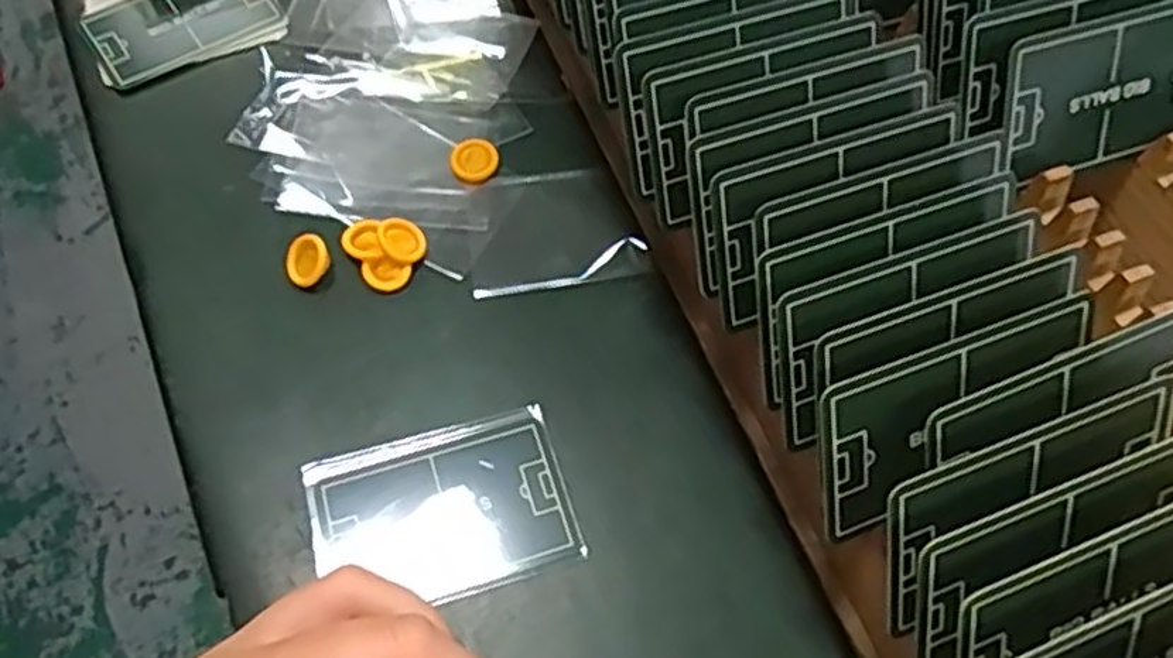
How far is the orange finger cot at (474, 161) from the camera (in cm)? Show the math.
Edge pixels: (448, 160), (500, 160)
True size ≈ 2.2 cm
Size in pixels = 500 − 448 = 52 px
Focal length ≈ 880 px
Distance = focal length × true size / size in pixels = 880 × 2.2 / 52 = 37.2 cm
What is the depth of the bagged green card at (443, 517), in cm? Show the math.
Edge pixels: (313, 555), (566, 486)
True size ≈ 9.3 cm
Size in pixels = √((566 − 313)² + (555 − 486)²) = 262 px
Distance = focal length × true size / size in pixels = 880 × 9.3 / 262 = 31.2 cm
